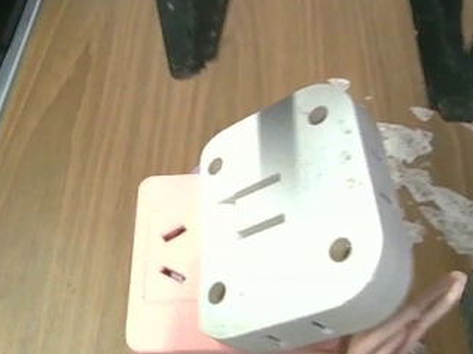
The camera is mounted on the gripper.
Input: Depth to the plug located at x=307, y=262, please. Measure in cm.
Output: 13.4 centimeters
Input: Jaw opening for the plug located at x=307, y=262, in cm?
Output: 5.3 centimeters
